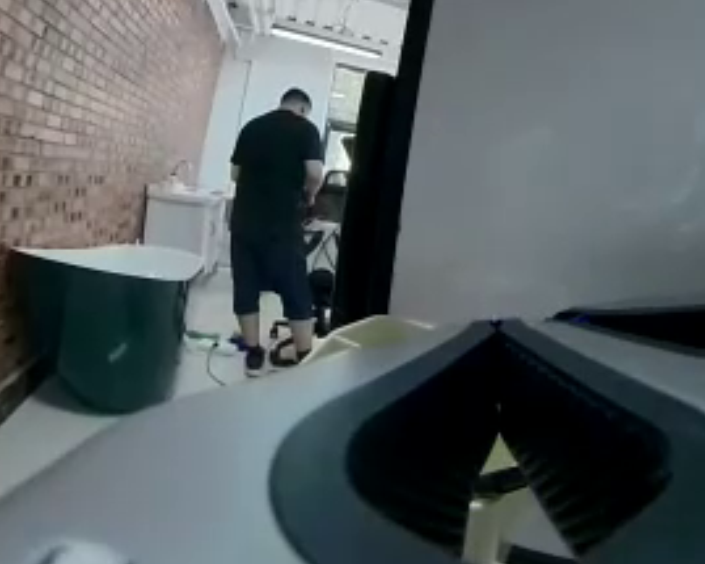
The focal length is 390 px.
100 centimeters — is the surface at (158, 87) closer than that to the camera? No.
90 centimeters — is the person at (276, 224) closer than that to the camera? No.
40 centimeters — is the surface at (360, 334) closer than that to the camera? Yes.
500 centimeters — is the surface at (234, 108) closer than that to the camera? Yes.
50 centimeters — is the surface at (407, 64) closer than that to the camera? Yes.
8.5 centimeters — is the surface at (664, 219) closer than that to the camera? No.
